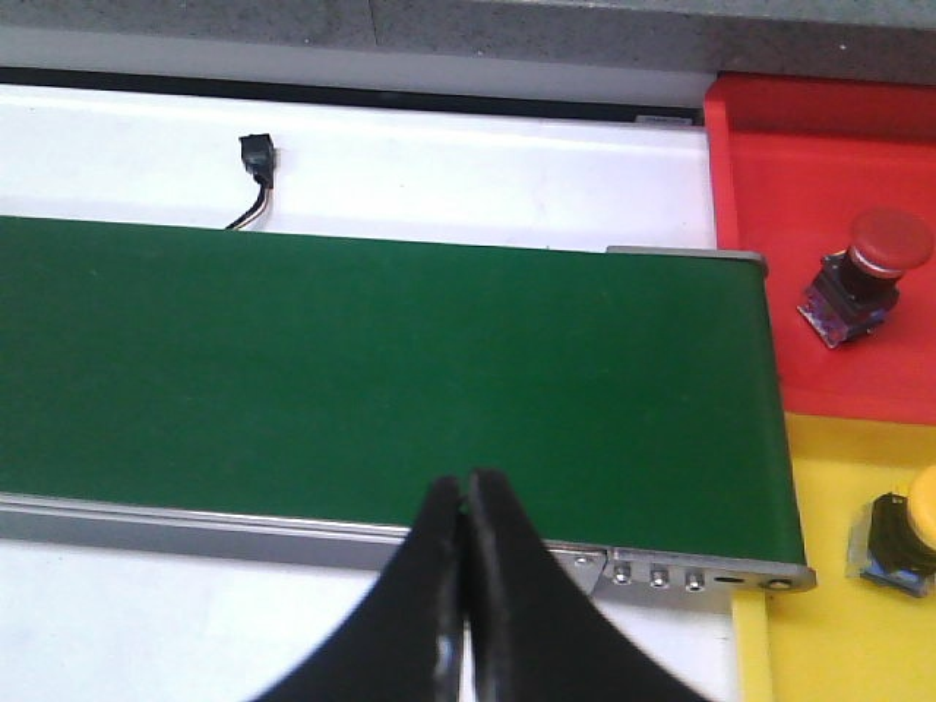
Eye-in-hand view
<question>Which answer, right or left, is the true side of the gripper where the yellow button @ [906, 537] sits in the camera view?</question>
<answer>right</answer>
<question>Would a sideways shift to the camera's left take the gripper away from or toward the yellow button @ [906, 537]?</question>
<answer>away from</answer>
<question>A puck slides from the yellow tray @ [819, 616] horizontally toward the right border of the image. Will it go over the image's central vertical line?</question>
<answer>no</answer>
